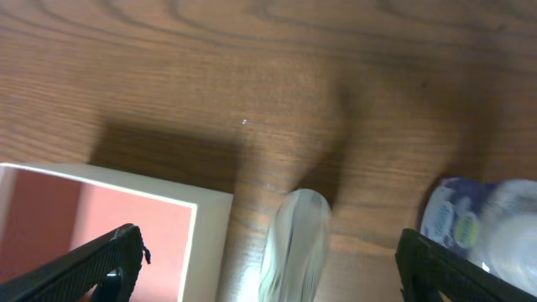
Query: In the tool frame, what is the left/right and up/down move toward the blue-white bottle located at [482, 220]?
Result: right: 132 mm / down: 36 mm
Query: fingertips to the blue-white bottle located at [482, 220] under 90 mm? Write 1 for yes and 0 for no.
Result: 0
